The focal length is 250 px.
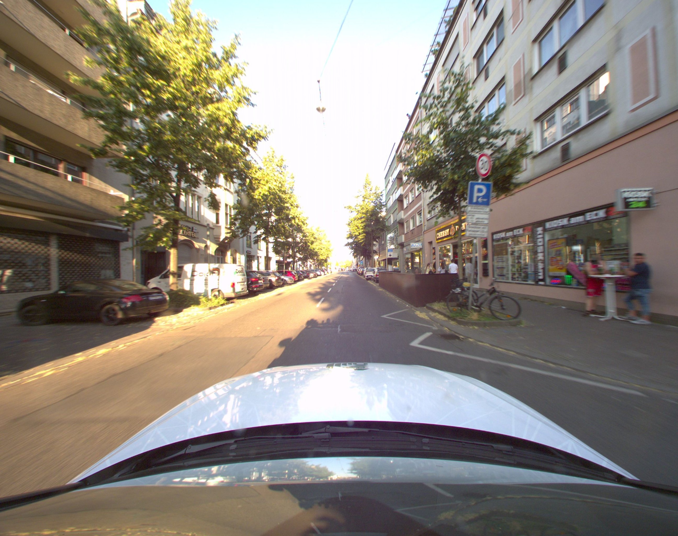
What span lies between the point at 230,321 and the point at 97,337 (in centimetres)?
295

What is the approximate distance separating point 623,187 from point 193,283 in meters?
15.8

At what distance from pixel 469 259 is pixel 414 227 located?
34.5 feet

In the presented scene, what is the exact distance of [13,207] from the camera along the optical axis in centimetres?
934

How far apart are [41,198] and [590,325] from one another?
17.0 m

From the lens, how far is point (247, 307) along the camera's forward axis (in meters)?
10.7

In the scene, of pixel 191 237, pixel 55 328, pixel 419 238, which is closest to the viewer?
pixel 55 328

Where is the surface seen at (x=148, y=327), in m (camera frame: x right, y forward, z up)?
(-5.63, 7.31, -1.72)

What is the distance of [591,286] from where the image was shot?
678cm

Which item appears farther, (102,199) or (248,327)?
(102,199)

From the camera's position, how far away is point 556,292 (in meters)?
8.48

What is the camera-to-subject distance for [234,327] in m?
6.79

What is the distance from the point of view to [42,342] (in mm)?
5605

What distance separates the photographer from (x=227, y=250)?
86.1 ft

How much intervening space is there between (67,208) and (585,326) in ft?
56.3

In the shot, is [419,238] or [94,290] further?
[419,238]

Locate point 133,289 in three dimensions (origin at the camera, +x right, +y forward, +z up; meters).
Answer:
(-6.56, 7.92, -0.72)

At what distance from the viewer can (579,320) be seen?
6193 mm

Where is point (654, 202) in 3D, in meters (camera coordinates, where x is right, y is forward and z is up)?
(7.01, 5.73, 1.43)

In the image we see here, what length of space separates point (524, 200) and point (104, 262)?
19379mm

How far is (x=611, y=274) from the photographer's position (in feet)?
20.0

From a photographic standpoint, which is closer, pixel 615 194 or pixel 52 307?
pixel 615 194

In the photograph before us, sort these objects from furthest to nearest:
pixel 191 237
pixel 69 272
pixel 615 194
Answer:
1. pixel 191 237
2. pixel 69 272
3. pixel 615 194
